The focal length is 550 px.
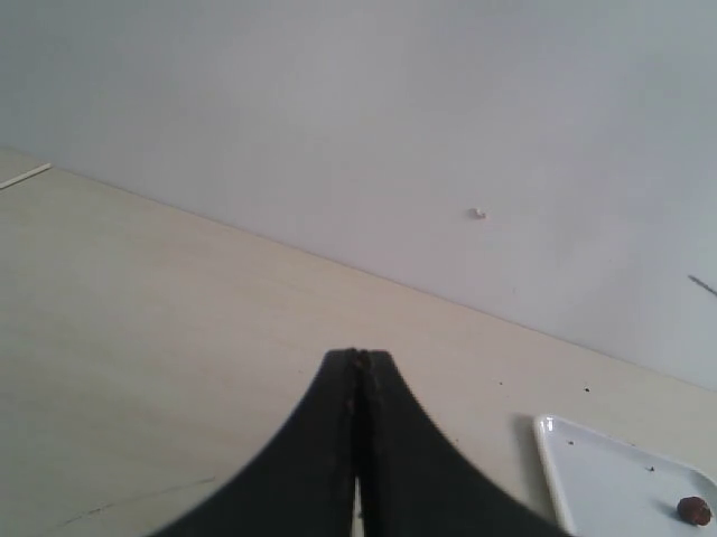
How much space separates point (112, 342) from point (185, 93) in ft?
1.044

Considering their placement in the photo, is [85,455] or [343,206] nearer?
[85,455]

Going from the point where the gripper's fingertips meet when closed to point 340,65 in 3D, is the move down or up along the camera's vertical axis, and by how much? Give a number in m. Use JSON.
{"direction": "up", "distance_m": 0.228}

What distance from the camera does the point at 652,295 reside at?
70.6 cm

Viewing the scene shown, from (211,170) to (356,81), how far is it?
209mm

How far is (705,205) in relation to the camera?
65.2 centimetres

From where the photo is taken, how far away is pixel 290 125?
643mm

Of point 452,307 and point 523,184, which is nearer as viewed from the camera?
point 523,184

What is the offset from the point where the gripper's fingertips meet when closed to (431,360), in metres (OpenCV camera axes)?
(0.077, 0.091, 0.458)

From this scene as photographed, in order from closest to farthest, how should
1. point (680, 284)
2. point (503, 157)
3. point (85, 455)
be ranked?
point (85, 455)
point (503, 157)
point (680, 284)

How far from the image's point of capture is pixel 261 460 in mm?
75

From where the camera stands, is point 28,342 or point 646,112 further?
point 646,112

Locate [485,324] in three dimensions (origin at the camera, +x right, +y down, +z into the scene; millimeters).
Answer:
(164, 104, 700)

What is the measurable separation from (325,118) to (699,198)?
0.446 m

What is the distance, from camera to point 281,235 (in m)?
0.706

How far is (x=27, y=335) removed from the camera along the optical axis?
418 mm

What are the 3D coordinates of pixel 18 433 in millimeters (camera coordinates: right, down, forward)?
(-206, 116, 340)

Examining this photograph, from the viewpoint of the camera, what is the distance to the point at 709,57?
58.3 cm

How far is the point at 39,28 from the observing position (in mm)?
617

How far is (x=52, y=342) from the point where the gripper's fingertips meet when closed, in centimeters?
38.0

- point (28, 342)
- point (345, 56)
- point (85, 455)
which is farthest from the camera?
point (345, 56)

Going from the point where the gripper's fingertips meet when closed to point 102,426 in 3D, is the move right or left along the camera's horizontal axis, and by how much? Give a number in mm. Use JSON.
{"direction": "left", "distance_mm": 168}

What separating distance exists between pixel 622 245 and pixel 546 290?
4.13 inches

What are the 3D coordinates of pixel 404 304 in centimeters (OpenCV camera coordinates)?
(6.0, 7.6, 67.5)

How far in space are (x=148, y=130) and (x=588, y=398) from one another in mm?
593

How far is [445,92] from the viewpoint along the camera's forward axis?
61.5 cm

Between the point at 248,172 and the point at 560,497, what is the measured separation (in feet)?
1.548
